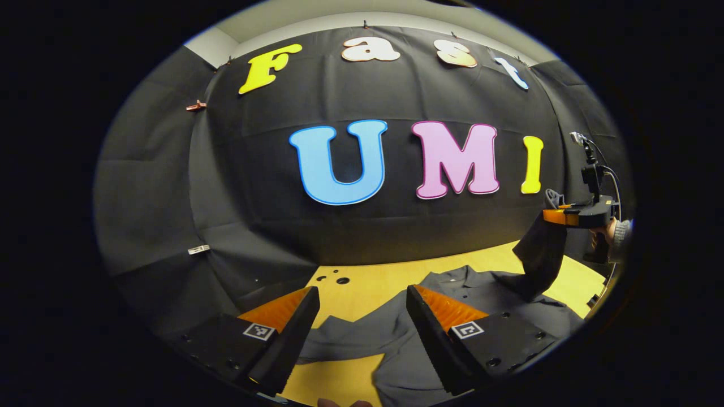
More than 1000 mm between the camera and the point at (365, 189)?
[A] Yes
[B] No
[B]
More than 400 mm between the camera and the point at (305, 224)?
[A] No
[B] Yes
[B]
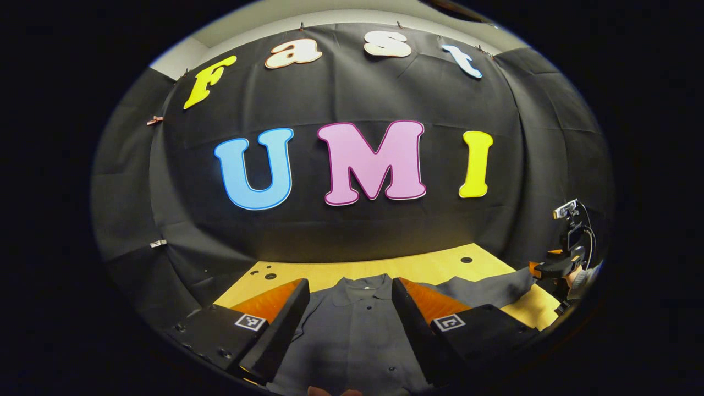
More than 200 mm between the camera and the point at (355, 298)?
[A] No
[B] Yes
[B]
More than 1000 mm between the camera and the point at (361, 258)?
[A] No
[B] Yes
[A]
